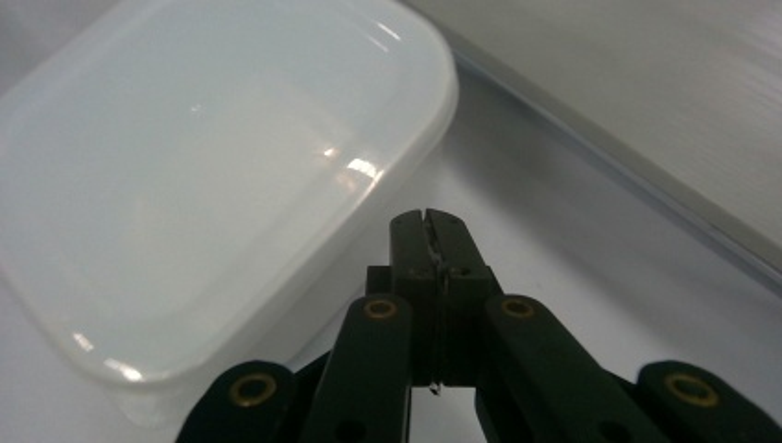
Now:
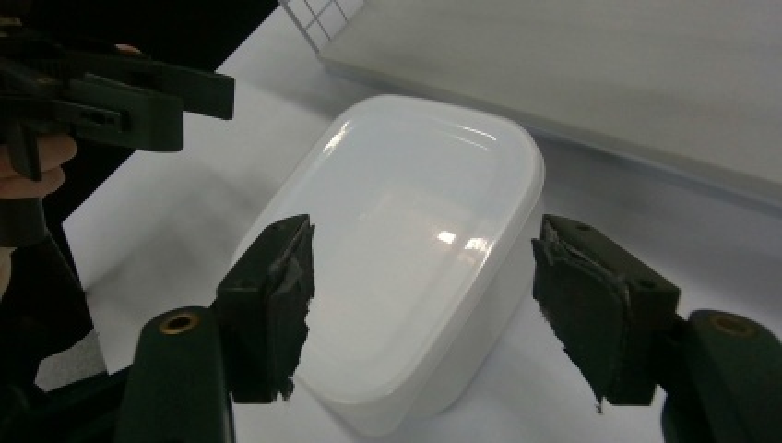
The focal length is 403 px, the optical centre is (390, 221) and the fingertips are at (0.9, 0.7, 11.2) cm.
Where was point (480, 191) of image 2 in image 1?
[372, 106]
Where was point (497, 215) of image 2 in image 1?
[385, 145]
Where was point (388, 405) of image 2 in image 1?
[180, 386]
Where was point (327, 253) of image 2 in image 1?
[128, 147]
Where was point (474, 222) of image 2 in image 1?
[356, 148]
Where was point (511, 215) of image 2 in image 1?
[406, 147]
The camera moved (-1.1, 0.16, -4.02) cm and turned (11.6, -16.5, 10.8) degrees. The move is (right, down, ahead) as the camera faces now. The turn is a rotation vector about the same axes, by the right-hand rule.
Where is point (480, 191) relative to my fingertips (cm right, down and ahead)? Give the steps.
Same point in image 1: (372, 106)
Lens distortion: small
Without the rotation = (372, 106) rotated by (-11.6, 16.5, -10.8) degrees = (475, 183)
Shift in y = 183 - 191 = -8 px, too small to triangulate
Depth by eye ≈ 14.7 cm
Right of the camera = (x - centre x) · depth / focal length = (480 - 390) · 14.7 / 403 = 3.3 cm
Down from the camera = (y - centre y) · depth / focal length = (191 - 221) · 14.7 / 403 = -1.1 cm
From the fingertips = (right, down, depth) - fingertips = (3.3, -1.1, 14.7) - (0.9, 0.7, 11.2) = (2.4, -1.8, 3.5) cm
Between the fingers? no
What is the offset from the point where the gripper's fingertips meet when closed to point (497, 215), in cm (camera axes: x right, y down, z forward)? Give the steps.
Same point in image 1: (385, 145)
Lens distortion: small
Without the rotation = (385, 145) rotated by (-11.6, 16.5, -10.8) degrees = (496, 218)
Shift in y = 218 - 215 = 3 px, too small to triangulate
Depth by eye ≈ 13.9 cm
Right of the camera = (x - centre x) · depth / focal length = (497 - 390) · 13.9 / 403 = 3.7 cm
Down from the camera = (y - centre y) · depth / focal length = (215 - 221) · 13.9 / 403 = -0.2 cm
From the fingertips = (right, down, depth) - fingertips = (3.7, -0.2, 13.9) - (0.9, 0.7, 11.2) = (2.8, -0.9, 2.7) cm
Between the fingers? no
